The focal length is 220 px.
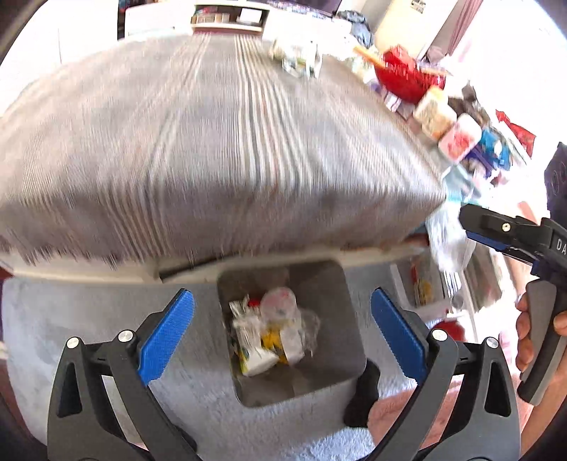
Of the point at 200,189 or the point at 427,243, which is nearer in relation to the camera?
the point at 200,189

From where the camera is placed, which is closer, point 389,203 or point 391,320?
point 391,320

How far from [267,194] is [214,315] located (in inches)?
14.49

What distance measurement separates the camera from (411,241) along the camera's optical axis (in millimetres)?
674

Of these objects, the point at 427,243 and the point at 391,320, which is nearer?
the point at 391,320

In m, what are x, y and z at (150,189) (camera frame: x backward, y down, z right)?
(-0.143, -0.030, -0.103)

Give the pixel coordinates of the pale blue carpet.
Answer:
(53, 319)

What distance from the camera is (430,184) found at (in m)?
0.252

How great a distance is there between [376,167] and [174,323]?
237mm

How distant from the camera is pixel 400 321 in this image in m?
0.077

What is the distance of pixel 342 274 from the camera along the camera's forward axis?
327mm

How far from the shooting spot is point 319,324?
0.363 metres

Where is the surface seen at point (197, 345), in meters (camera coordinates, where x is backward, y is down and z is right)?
(-0.398, 0.253, -0.187)

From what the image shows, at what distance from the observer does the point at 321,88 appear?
0.992 ft

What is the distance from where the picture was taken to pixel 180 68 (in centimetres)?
23.9

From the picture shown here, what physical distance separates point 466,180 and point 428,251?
0.331m

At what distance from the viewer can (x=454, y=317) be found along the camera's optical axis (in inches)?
18.41

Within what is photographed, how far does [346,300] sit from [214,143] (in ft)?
0.904
